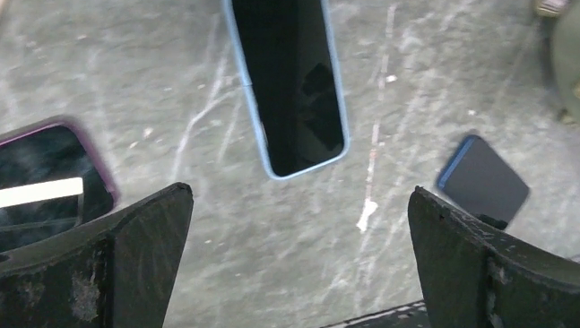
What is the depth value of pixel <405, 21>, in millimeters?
324 mm.
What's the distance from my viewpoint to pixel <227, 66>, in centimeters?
28.1 cm.
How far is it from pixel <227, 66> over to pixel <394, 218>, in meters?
0.227 m.
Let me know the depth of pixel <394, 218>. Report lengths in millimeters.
392 mm.
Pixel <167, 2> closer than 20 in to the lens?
Yes.
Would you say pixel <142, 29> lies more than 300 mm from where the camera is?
No.
